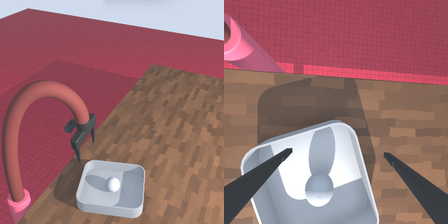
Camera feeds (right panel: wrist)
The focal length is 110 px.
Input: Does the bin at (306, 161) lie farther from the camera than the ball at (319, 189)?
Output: Yes
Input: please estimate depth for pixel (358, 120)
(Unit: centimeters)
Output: 29.6
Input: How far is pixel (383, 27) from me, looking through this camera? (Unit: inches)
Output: 48.6
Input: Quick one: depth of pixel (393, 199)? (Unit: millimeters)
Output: 319
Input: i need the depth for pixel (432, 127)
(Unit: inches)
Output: 13.0
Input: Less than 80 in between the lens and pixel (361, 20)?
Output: Yes
